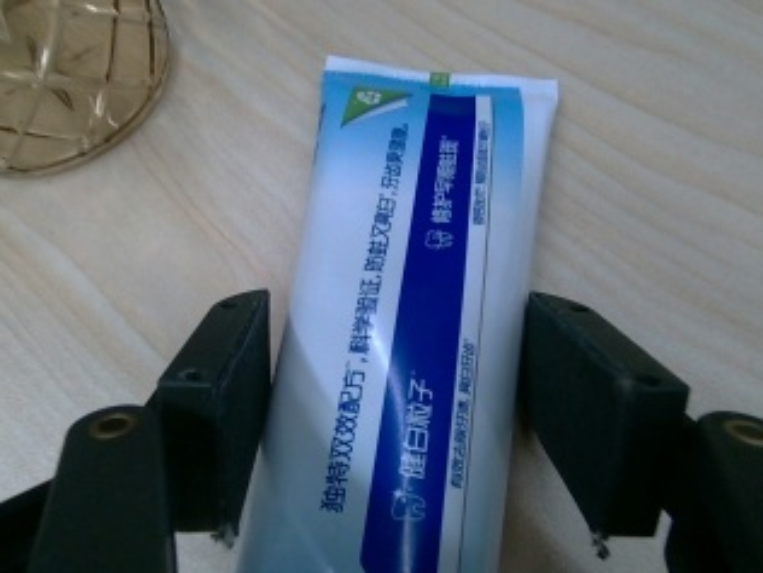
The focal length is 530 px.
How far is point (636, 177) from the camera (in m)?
0.13
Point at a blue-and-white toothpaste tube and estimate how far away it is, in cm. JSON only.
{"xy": [375, 504], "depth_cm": 8.8}
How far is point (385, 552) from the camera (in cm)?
8.6
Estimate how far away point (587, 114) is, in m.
0.13
